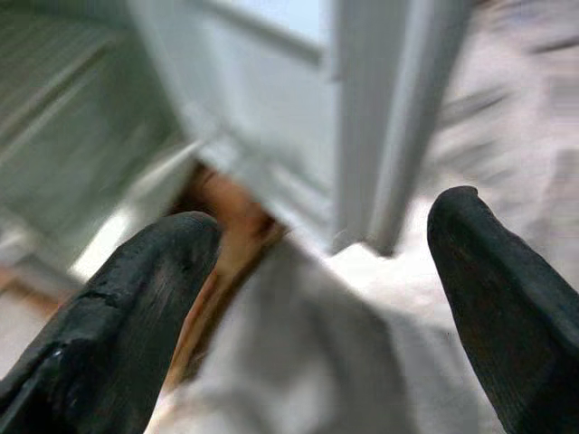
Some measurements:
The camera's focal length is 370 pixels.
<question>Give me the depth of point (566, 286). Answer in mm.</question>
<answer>63 mm.</answer>
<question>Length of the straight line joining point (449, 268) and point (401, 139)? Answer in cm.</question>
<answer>About 27.8 cm apart.</answer>
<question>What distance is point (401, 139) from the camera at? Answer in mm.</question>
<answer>It's roughly 347 mm from the lens.</answer>
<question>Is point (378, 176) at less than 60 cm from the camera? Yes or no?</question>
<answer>yes</answer>
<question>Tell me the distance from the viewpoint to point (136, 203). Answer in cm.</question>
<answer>It's 58.1 cm away.</answer>
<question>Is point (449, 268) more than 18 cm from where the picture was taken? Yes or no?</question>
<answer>no</answer>
